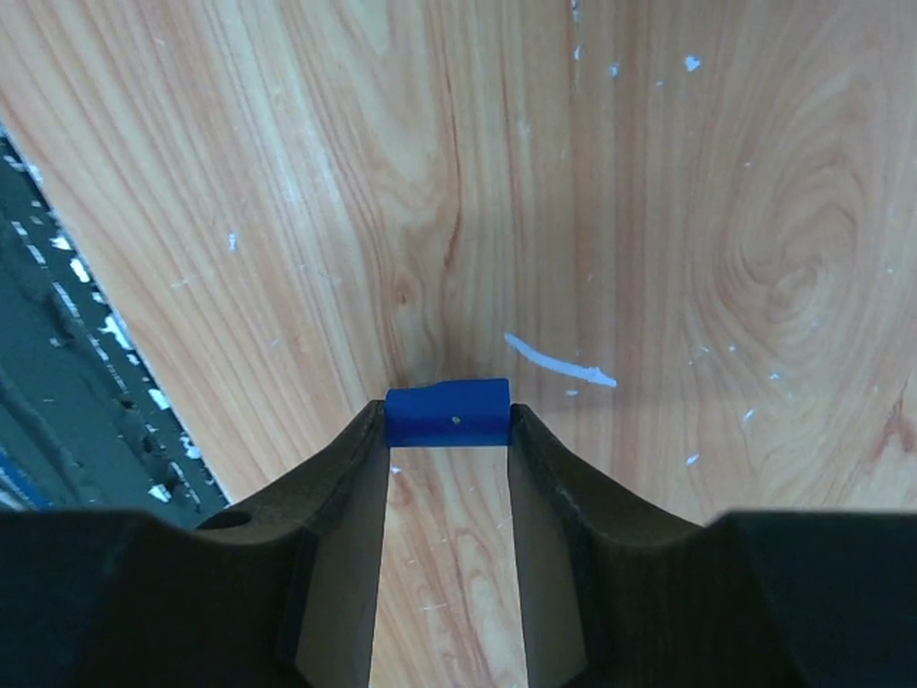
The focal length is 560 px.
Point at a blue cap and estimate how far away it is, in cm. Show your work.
Position in the image: (447, 410)
Edges: (384, 414), (510, 412)
Apparent size = √((510 - 384)² + (414 - 412)²) = 126 px
Real size ≈ 3.1 cm
Distance = focal length · real size / apparent size = 560 · 3.1 / 126 = 13.8 cm
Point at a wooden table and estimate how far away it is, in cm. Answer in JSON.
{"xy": [645, 215], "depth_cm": 12.2}
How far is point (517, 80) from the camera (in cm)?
10.7
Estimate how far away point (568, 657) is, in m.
0.07
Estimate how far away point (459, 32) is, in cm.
10.2
